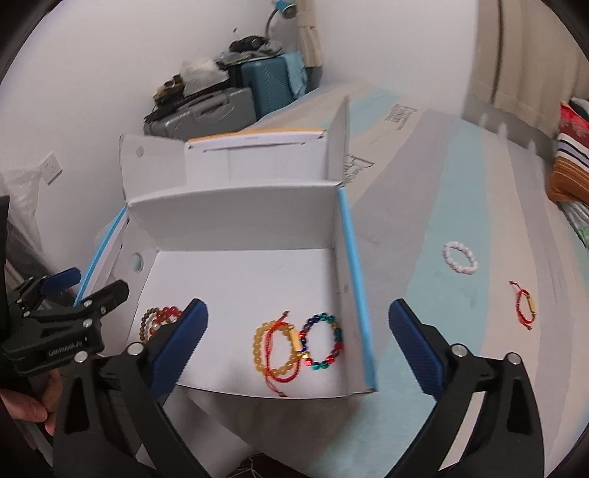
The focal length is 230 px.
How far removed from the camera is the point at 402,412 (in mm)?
189

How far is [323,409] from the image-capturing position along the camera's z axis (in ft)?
0.67

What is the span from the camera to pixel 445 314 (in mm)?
266

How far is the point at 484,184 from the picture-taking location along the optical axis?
496mm

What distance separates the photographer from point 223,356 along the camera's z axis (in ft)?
0.82

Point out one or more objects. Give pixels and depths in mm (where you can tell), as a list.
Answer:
- red cord (274, 353)
- box floor (239, 279): 329 mm
- multicolour bead bracelet (324, 342)

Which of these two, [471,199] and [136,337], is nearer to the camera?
[136,337]

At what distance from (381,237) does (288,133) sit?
0.30m

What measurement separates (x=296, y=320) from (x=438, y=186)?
467 mm

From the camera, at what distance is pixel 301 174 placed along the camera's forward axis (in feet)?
1.63

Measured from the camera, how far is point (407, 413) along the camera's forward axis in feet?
0.61

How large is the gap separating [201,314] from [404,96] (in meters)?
1.27

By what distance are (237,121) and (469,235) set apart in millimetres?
918

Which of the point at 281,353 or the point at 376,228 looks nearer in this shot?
the point at 281,353

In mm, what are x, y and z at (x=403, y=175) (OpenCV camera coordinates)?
(259, -160, 514)

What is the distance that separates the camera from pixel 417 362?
0.07m

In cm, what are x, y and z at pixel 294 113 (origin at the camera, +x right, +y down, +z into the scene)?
(-2.4, -50.0, 79.6)
